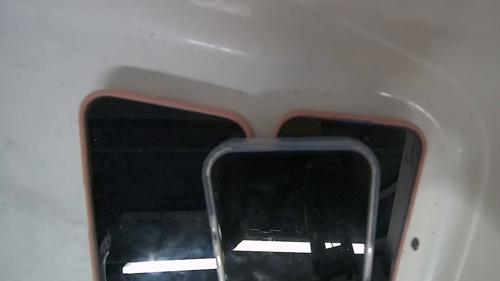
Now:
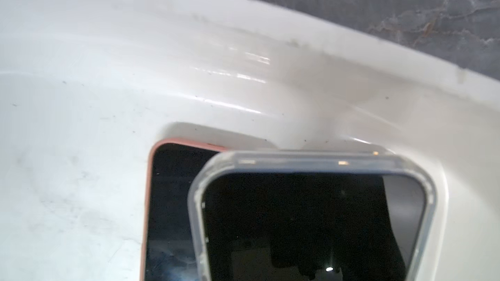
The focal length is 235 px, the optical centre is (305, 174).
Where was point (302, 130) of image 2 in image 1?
[292, 77]
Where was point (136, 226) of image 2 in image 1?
[85, 207]
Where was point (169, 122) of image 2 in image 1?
[109, 67]
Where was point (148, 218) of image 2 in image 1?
[94, 198]
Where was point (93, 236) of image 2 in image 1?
[34, 220]
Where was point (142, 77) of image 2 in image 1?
[59, 0]
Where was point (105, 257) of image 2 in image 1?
[54, 244]
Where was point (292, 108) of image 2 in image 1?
[276, 45]
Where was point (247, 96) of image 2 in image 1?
[211, 28]
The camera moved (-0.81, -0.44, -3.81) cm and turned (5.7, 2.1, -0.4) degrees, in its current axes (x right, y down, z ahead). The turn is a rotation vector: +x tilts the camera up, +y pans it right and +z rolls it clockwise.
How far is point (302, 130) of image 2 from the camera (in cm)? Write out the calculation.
Match in image 1: (292, 77)
Lens distortion: small, but non-square pixels can throw off triangulation
Depth by eye ~ 14.9 cm
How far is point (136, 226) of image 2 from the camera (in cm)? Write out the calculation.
Match in image 1: (85, 207)
Lens distortion: small
With the camera's turn undone = (85, 207) rotated by (-5.7, -2.1, 0.4) degrees = (63, 231)
Disparity in x = 63 - 136 = -73 px
Pixels from centre = 63 - 305 = -242 px
Depth = (focal length * move right - pixels from centre * move ahead) / disparity = (235 * (-0.81) - (-242) * (-3.81)) / (-73) = (-190.35 - 922.02) / (-73) = -1112.37 / (-73) = 15.2 cm
